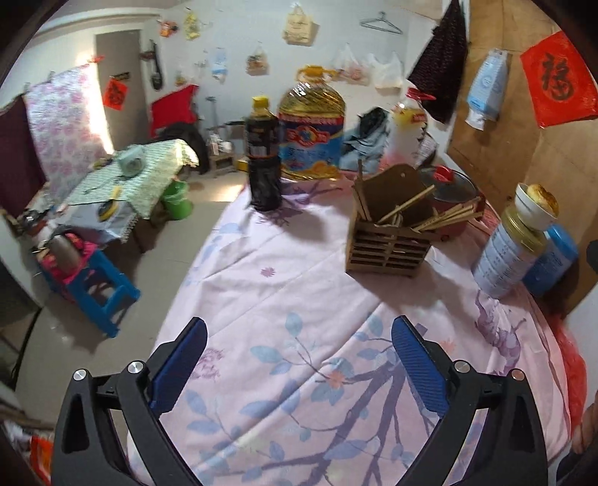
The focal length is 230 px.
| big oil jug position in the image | <312, 131> |
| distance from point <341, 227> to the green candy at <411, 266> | Not found |
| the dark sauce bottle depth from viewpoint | 451mm |
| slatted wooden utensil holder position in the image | <389, 247> |
